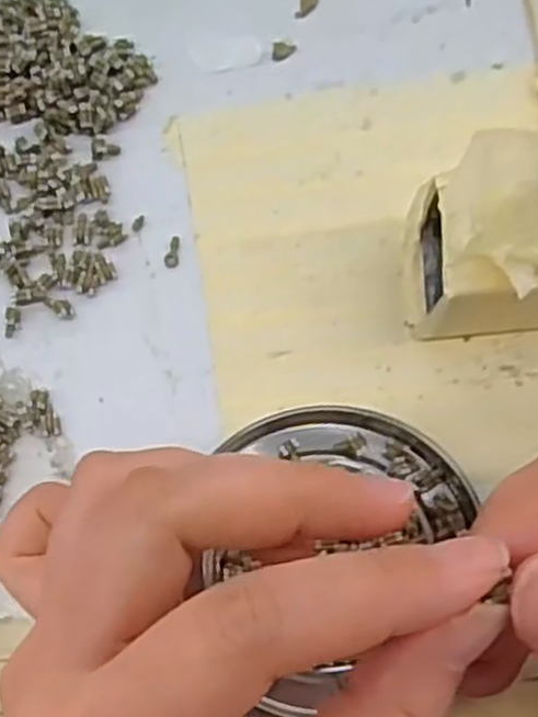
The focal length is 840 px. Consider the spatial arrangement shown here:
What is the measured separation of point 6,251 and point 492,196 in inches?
4.95

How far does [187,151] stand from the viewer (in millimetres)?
253

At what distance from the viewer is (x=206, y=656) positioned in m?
0.123

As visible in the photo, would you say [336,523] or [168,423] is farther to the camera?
[168,423]

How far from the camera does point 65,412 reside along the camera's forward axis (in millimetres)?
233

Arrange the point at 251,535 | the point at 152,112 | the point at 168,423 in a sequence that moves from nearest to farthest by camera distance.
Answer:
the point at 251,535
the point at 168,423
the point at 152,112

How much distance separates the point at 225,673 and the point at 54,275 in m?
0.147

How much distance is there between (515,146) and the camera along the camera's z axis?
0.211 meters

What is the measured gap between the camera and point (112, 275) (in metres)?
0.242

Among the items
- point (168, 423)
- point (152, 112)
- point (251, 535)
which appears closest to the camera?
point (251, 535)

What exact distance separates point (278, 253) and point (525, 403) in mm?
76

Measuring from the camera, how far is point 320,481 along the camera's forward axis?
150 mm

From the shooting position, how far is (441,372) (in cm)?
23.7

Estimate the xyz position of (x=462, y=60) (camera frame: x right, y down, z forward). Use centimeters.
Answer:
(4.9, -7.5, 26.0)

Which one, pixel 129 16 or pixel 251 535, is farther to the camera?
pixel 129 16

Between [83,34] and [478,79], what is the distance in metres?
0.109

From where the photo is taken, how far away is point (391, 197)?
0.248 meters

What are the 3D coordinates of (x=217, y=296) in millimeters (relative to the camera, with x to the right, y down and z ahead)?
(-15, -15, 242)

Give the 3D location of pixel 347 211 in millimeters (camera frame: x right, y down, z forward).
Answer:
(19, -37, 248)

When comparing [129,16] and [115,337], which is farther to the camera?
[129,16]

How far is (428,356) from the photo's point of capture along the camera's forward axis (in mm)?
237

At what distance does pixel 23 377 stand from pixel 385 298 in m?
0.101

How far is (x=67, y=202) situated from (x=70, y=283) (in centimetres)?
2.3
